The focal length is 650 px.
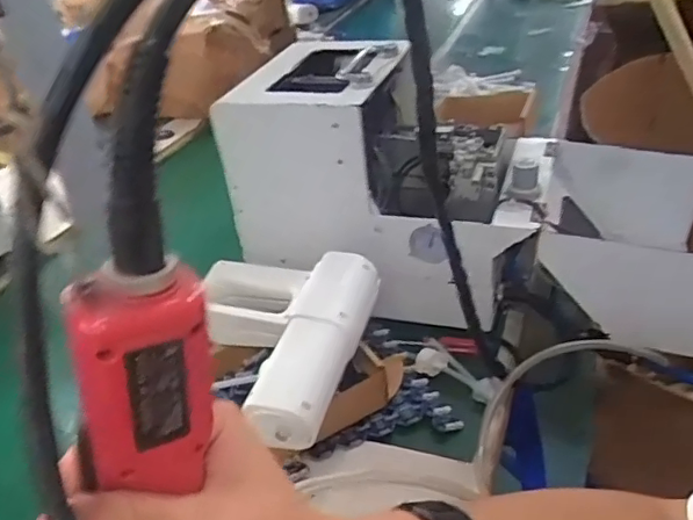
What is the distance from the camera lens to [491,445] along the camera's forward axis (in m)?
0.605

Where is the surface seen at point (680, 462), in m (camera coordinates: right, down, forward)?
(0.388, 0.235, 0.753)

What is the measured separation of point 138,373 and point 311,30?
2086mm

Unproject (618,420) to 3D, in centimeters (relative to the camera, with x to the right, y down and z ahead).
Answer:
(32.5, 19.2, 77.7)

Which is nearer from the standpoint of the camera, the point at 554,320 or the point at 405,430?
the point at 405,430

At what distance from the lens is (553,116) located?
1.331 metres

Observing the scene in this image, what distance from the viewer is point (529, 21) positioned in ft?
7.198

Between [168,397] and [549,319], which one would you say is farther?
[549,319]

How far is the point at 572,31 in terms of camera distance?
225.7 centimetres

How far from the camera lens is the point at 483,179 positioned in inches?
28.01

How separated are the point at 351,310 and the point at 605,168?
17.11 inches

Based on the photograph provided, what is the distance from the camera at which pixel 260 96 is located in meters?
0.689

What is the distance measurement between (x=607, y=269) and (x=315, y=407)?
33.9 cm

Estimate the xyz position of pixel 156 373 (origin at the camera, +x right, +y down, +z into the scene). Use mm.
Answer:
(-57, 34, 193)

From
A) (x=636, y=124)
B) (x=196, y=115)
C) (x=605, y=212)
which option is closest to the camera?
(x=605, y=212)

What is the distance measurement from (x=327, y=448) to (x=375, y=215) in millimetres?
248

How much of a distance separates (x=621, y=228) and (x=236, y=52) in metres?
0.877

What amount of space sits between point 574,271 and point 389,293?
21.8 cm

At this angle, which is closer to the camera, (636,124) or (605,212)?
(605,212)

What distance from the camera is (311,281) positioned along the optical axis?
0.651 meters

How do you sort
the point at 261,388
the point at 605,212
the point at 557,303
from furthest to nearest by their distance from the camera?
the point at 605,212 → the point at 557,303 → the point at 261,388

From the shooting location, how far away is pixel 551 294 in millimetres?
749

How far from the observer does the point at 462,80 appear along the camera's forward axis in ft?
4.956
